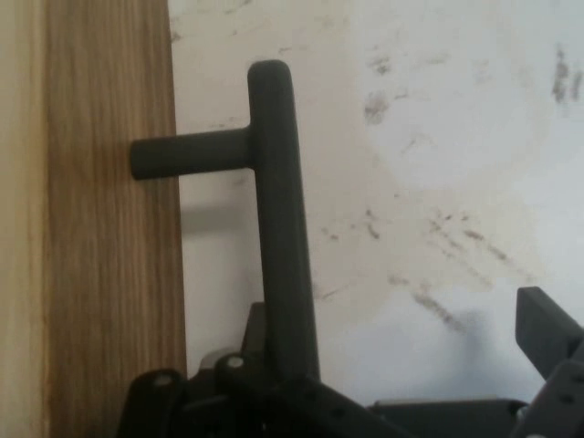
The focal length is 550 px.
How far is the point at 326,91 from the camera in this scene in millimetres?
251

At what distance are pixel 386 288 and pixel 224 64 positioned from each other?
0.128 m

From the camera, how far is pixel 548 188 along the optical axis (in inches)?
9.09

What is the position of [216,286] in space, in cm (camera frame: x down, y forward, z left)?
(3.0, 23.9, 3.3)

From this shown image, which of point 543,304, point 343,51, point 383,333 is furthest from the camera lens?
point 343,51

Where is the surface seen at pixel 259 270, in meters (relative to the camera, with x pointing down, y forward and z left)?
(0.023, 0.238, 0.014)

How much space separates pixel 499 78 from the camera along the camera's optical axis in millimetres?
243

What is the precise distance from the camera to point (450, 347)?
223 millimetres

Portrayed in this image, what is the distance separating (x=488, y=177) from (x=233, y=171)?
0.363 ft

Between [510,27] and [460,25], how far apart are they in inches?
0.85

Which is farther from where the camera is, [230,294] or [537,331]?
[230,294]

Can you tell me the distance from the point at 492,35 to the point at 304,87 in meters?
0.086

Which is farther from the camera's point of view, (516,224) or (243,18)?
(243,18)

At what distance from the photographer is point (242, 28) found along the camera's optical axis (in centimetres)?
26.2

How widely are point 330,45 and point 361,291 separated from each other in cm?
11.4

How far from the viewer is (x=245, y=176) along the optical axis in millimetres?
248

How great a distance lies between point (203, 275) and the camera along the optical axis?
240 mm

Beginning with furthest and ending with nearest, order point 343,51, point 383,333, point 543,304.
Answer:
point 343,51 > point 383,333 > point 543,304

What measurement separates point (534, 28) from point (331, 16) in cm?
9.0

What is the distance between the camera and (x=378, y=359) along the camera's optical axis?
0.225 m

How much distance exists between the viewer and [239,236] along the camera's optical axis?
0.242m

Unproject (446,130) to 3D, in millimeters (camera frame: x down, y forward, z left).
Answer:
(-38, 241, -67)

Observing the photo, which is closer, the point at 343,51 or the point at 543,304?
the point at 543,304
